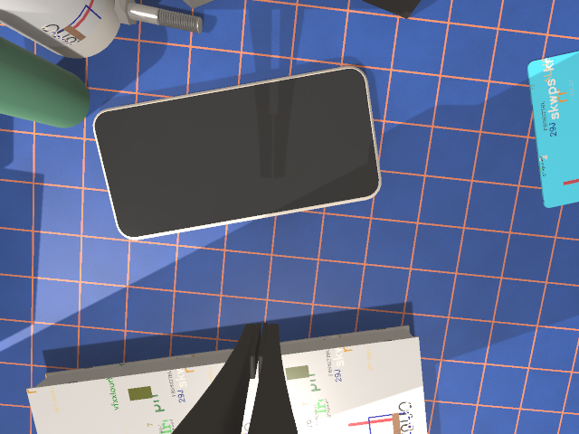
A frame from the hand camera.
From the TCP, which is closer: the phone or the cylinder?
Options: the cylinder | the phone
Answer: the phone
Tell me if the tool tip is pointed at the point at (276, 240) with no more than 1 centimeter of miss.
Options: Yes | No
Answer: No
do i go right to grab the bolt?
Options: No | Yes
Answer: No
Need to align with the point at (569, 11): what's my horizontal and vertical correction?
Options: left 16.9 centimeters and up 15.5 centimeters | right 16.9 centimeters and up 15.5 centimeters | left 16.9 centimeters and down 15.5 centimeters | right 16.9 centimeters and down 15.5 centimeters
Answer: right 16.9 centimeters and up 15.5 centimeters
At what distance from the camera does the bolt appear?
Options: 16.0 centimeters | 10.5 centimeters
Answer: 16.0 centimeters
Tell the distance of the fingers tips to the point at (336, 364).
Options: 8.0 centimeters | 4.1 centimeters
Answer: 8.0 centimeters
